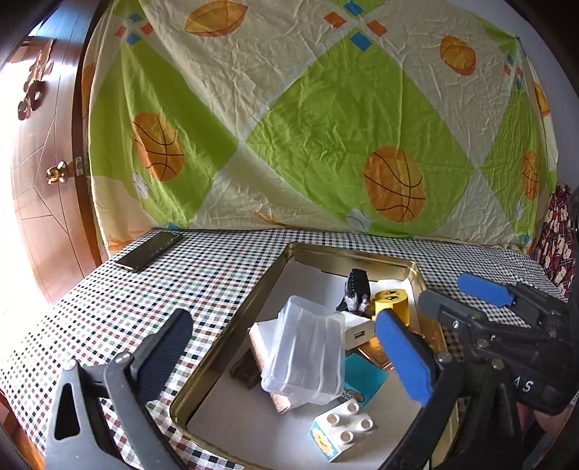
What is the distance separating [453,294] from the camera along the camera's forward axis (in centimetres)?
28.7

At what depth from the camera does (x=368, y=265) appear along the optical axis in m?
0.310

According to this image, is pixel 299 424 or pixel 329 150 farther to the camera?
pixel 329 150

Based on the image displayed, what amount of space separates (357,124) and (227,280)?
36.4cm

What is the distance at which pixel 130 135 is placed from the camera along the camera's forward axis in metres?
0.374

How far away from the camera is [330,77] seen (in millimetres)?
320

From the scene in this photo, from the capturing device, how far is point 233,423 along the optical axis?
0.129m

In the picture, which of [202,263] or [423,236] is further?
[423,236]

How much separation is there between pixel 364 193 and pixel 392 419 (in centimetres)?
39.4

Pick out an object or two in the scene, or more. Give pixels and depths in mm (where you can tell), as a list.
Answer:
- white charger (358, 334): 192 mm
- yellow face block (393, 304)
- white studded brick (342, 432): 94 mm
- clear plastic box (308, 356)
- black phone (150, 251): 383 mm
- teal block (364, 380): 142 mm

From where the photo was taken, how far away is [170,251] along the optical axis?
1.326 ft

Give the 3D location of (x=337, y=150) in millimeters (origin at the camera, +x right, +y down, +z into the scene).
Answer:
(104, -186, 387)

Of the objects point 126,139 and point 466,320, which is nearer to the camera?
point 466,320

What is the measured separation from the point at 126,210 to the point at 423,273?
2.321 ft

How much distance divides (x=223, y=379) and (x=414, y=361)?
163 mm

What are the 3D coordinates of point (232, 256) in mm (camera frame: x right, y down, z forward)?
(-92, 17, 392)

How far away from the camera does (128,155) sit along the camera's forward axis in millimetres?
401

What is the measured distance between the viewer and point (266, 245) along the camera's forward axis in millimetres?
440
